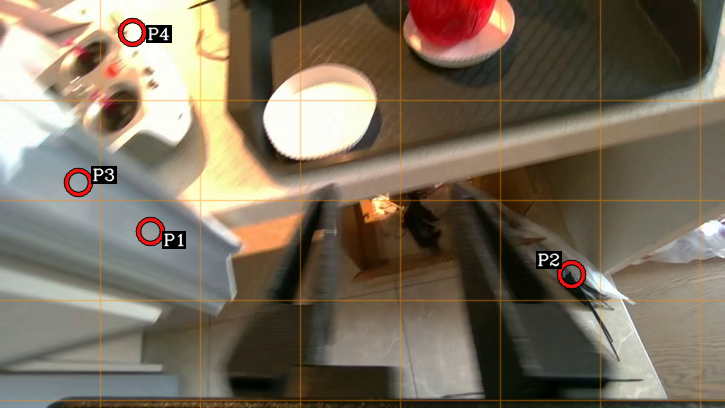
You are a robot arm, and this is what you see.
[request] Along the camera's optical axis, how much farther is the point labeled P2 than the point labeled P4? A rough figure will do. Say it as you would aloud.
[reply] twenty-four inches
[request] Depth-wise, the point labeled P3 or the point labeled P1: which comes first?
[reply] the point labeled P3
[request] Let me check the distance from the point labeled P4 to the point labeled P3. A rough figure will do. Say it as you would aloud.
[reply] ten inches
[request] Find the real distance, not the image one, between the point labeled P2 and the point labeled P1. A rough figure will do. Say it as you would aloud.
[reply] forty-one inches
